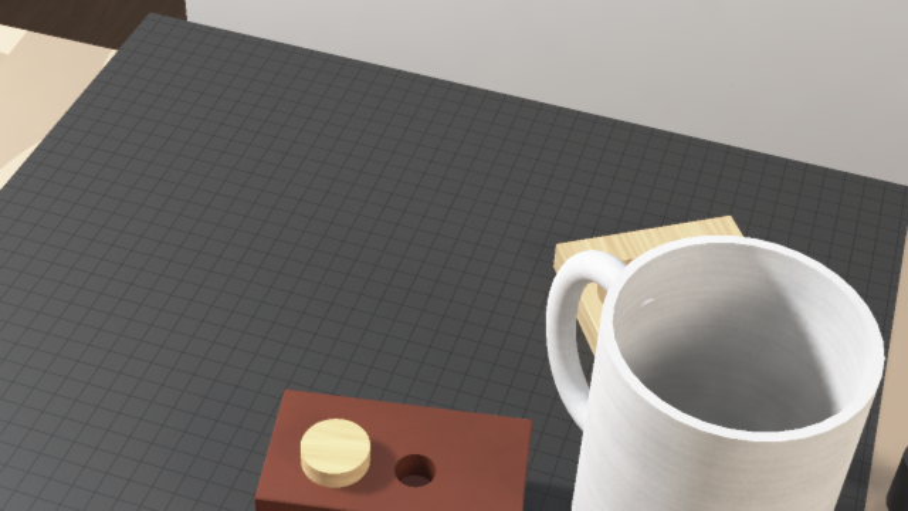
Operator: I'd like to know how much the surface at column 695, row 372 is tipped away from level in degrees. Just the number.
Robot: 90
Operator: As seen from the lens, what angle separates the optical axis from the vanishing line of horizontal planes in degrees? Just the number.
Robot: 44
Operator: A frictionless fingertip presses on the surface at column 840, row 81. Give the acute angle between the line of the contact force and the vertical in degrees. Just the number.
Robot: 90
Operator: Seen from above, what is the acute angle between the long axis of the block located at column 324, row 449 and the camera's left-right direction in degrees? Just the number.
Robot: 7
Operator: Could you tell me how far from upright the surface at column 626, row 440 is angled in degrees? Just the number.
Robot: 0
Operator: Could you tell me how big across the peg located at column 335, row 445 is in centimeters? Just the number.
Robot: 2
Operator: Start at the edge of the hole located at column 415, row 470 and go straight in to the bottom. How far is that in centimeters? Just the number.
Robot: 1
